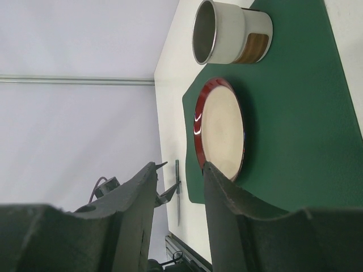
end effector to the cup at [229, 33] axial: 17 centimetres
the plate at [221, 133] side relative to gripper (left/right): Right
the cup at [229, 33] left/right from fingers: Right 6 centimetres
